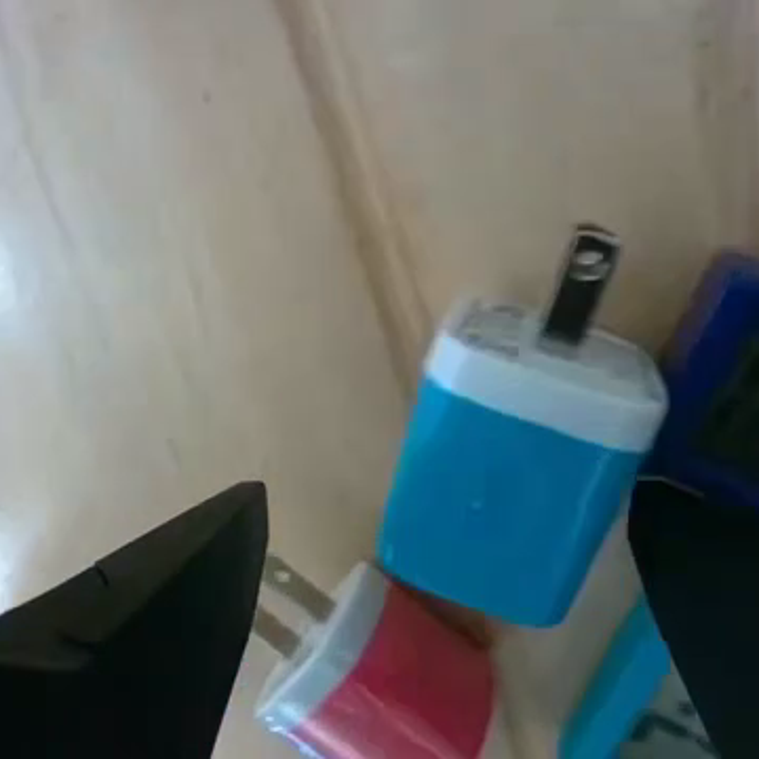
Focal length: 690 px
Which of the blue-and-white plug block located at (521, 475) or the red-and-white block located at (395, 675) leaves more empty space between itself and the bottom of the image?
The blue-and-white plug block.
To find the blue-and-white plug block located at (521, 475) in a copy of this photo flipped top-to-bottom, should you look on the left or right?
Right.
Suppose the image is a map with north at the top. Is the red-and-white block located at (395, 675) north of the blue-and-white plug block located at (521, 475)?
No.
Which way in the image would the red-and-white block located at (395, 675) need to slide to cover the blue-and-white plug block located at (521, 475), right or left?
Right.
